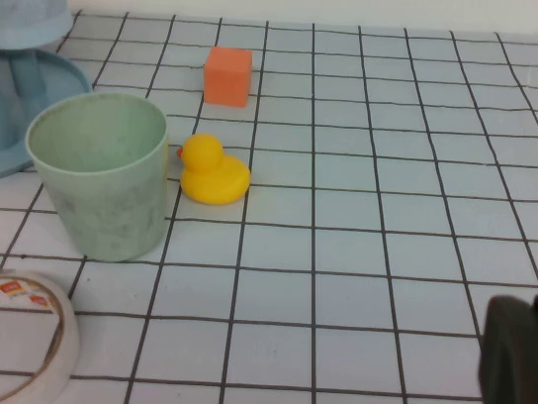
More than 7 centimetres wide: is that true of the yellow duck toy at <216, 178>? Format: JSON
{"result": false}
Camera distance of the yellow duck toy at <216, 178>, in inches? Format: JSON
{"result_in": 16.1}
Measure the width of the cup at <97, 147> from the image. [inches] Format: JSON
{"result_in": 2.7}
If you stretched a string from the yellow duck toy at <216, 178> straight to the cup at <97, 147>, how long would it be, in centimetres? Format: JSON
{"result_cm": 8.0}
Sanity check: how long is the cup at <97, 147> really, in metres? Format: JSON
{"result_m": 0.102}
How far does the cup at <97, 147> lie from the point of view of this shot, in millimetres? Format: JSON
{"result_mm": 385}
